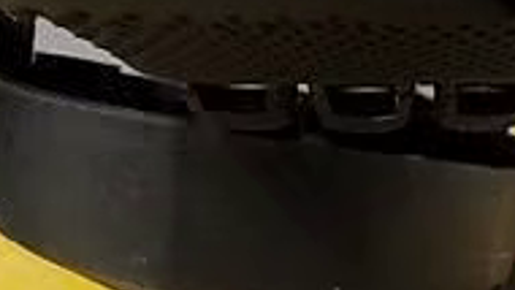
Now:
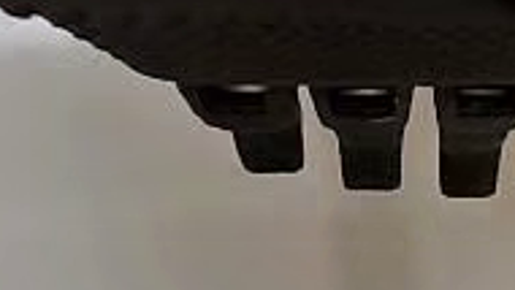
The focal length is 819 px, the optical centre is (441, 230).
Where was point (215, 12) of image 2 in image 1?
on the gripper
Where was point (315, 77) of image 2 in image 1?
on the gripper
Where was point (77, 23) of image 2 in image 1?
on the gripper
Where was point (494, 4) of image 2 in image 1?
on the gripper
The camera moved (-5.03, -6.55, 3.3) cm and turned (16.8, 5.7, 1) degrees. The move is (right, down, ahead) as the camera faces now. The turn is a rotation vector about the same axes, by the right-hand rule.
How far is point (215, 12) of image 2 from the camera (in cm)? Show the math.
In image 1: it moves with the camera, so can't triangulate
Depth by eye: about 6.8 cm
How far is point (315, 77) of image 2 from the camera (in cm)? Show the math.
In image 1: it moves with the camera, so can't triangulate
Depth by eye: about 8.8 cm
